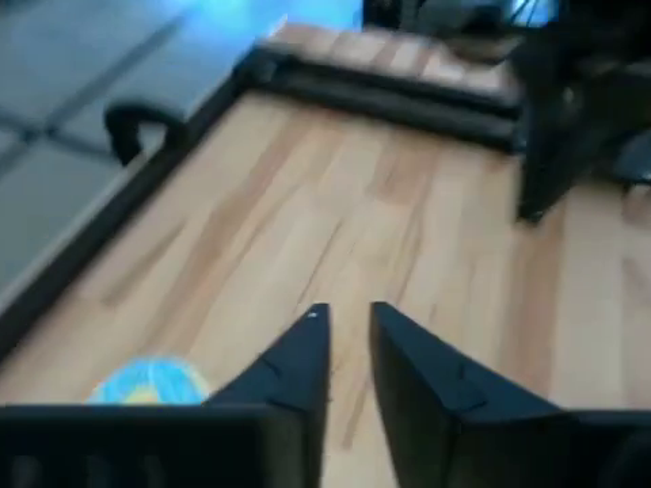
- the large blue donut at (153,382) depth value: 10.4 inches
- the surface at (247,157) camera depth: 17.2 inches
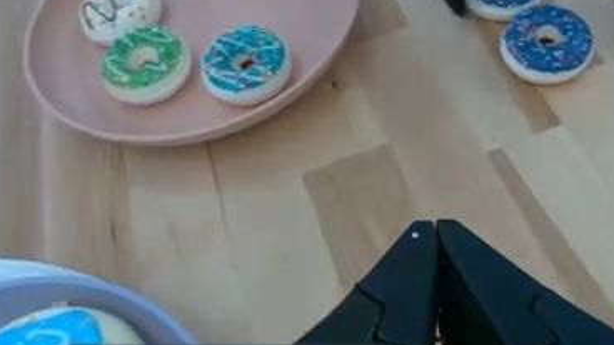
- the blue donut at (247,60) depth value: 12.2 inches
- the surface at (523,159) camera depth: 10.1 inches
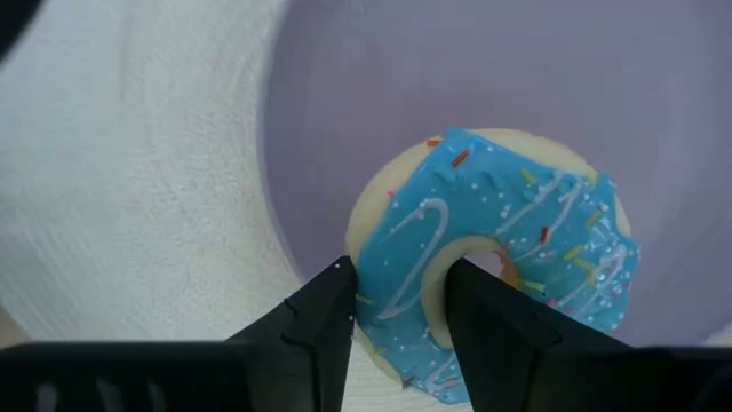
- the surface at (206,87) depth value: 5.7 inches
- the surface at (95,121) camera depth: 5.9 inches
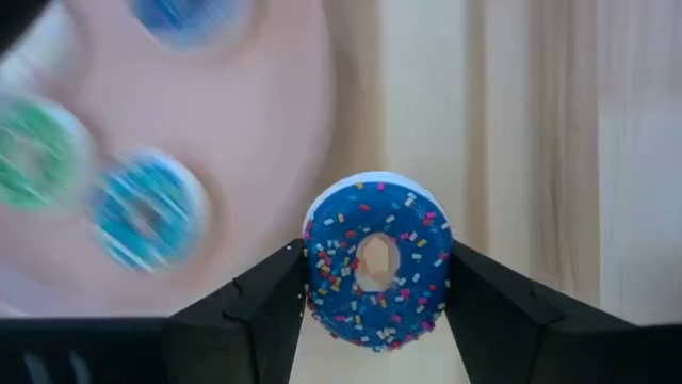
- the surface at (481,153) depth value: 5.5 inches
- the surface at (519,47) camera depth: 5.4 inches
